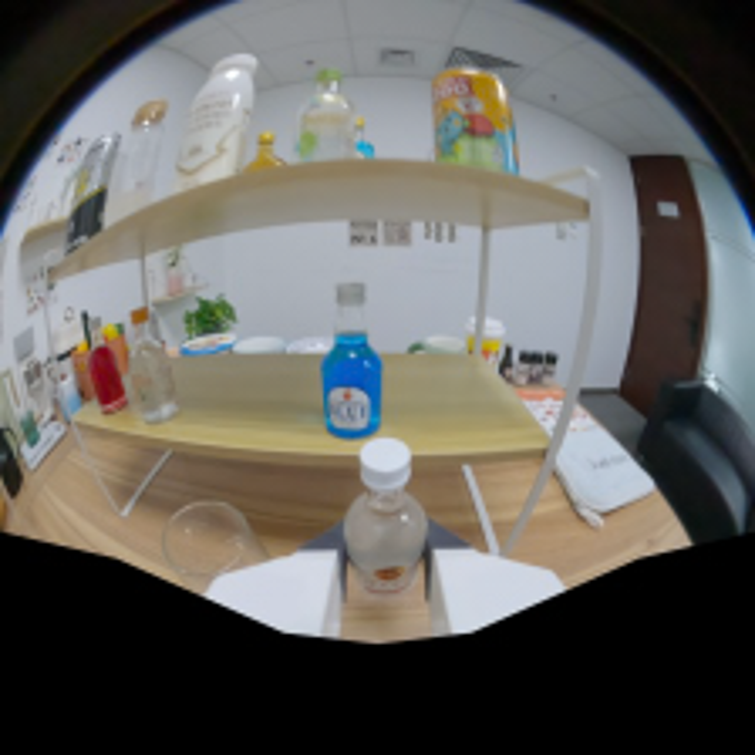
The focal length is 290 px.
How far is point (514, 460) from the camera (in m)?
0.185
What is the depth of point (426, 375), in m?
0.297
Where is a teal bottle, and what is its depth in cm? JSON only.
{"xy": [352, 372], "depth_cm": 17.5}
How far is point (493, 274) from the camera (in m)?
1.856
